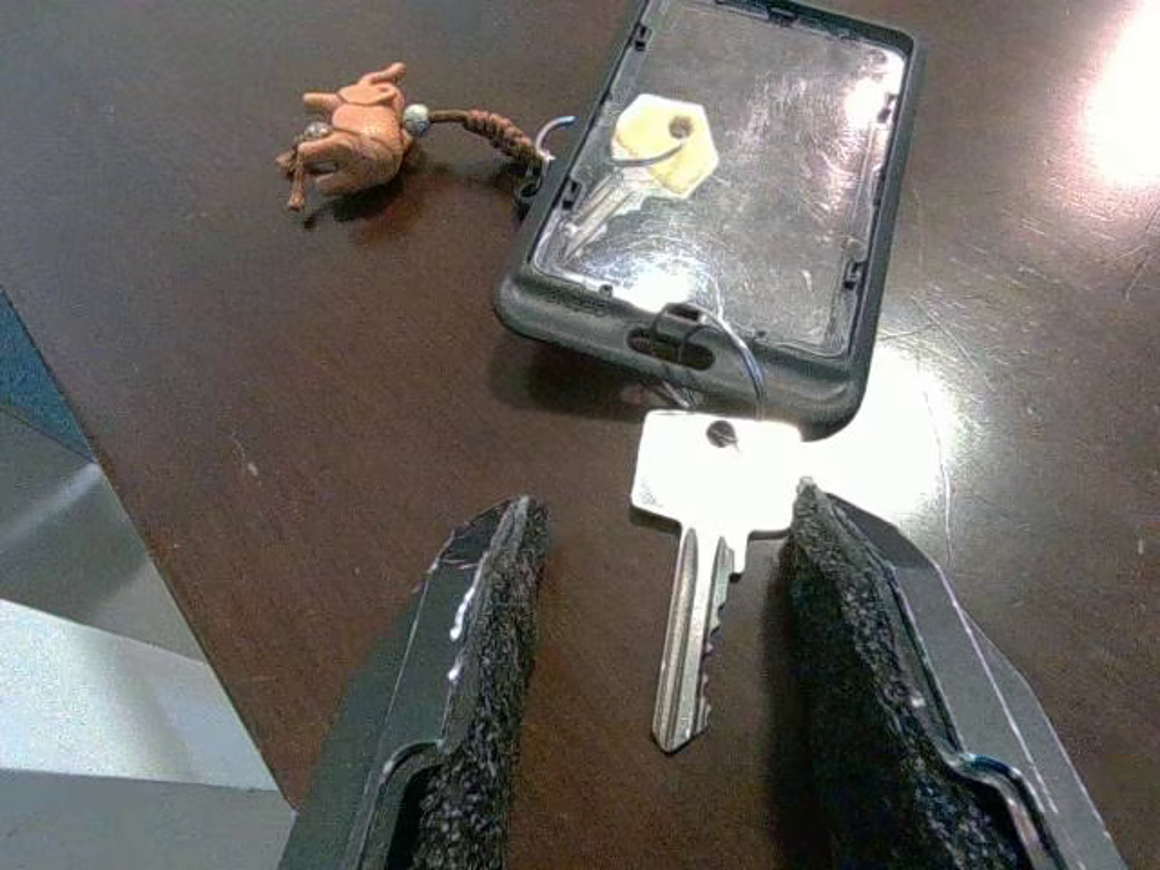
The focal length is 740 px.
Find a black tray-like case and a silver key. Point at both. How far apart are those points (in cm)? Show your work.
Black tray-like case: pixel (774, 245), depth ≈ 13.6 cm
Silver key: pixel (718, 475), depth ≈ 12.1 cm
Offset in the image plane ≈ 4.3 cm
Depth offset = 13.6 − 12.1 = 1.5 cm
Total distance = √(offset in the image plane² + depth offset²) = √(4.3² + 1.5²) = 4.6 cm
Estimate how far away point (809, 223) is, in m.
0.138
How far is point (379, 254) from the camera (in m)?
0.151
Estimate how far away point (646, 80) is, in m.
0.155
